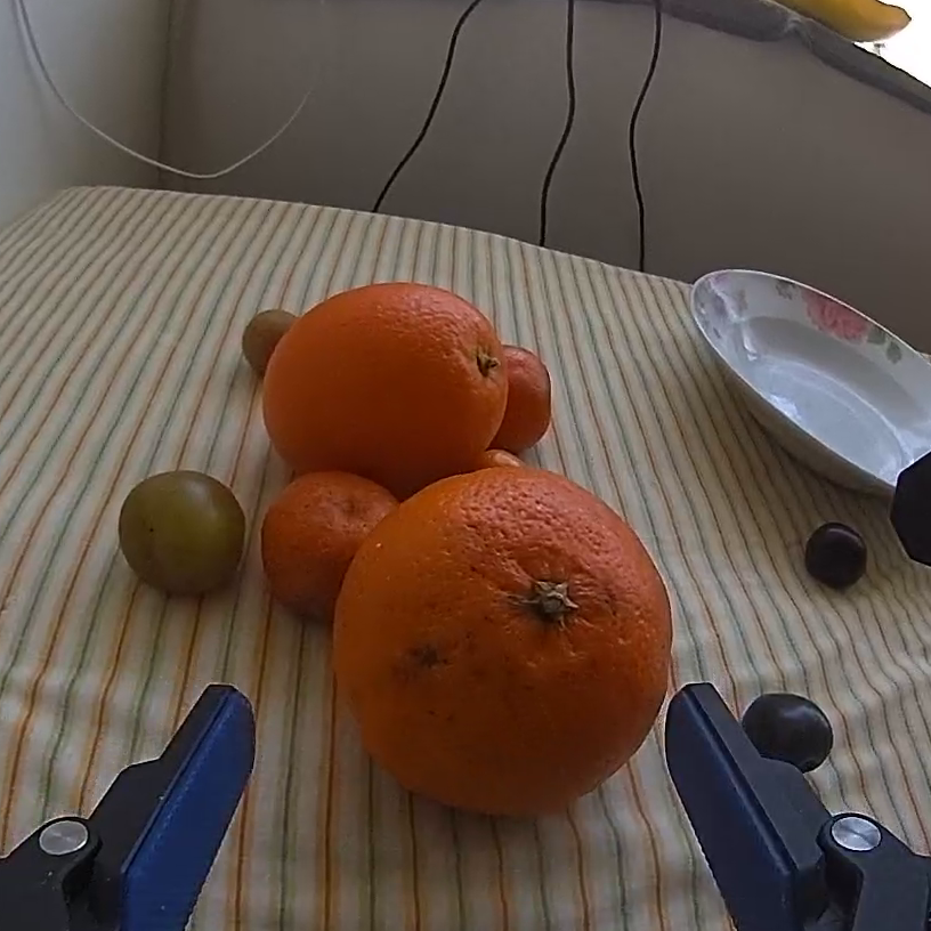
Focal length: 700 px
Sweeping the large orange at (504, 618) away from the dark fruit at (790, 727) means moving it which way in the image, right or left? left
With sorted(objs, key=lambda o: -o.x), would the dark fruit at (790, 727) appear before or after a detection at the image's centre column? before
